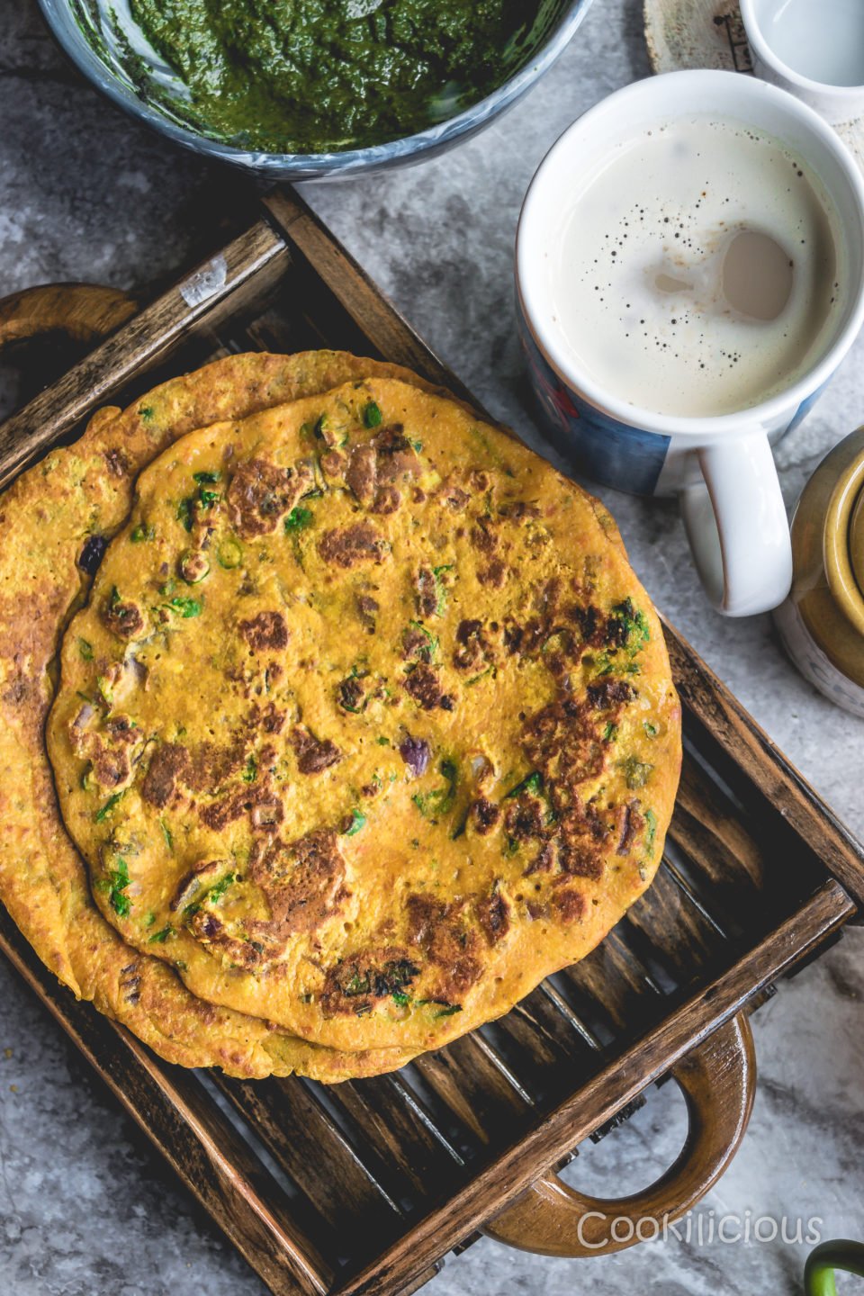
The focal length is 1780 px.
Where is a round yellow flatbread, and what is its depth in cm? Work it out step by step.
Location: (364, 719)
Edge pixels: (323, 398), (410, 1046)
Apparent size = sqrt((410 - 323)**2 + (1046 - 398)**2) = 654 px
True size ~ 17.4 cm
Depth = focal length * true size / apparent size = 1780 * 17.4 / 654 = 47.4 cm
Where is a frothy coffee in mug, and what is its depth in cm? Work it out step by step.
Location: (698, 268)
Edge pixels: (628, 400), (769, 136)
Apparent size = sqrt((769 - 628)**2 + (400 - 136)**2) = 299 px
True size ~ 7.7 cm
Depth = focal length * true size / apparent size = 1780 * 7.7 / 299 = 45.8 cm
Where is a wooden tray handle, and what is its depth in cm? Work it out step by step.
Location: (667, 1195)
Edge pixels: (543, 1255), (755, 1071)
Apparent size = sqrt((755 - 543)**2 + (1255 - 1071)**2) = 281 px
True size ~ 7.8 cm
Depth = focal length * true size / apparent size = 1780 * 7.8 / 281 = 49.4 cm
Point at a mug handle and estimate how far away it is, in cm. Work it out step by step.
Location: (739, 526)
Edge pixels: (730, 437), (748, 616)
Apparent size = sqrt((748 - 730)**2 + (616 - 437)**2) = 180 px
True size ~ 4.5 cm
Depth = focal length * true size / apparent size = 1780 * 4.5 / 180 = 44.5 cm
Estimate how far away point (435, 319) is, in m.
0.538
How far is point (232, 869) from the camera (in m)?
0.473
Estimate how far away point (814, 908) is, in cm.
47.7
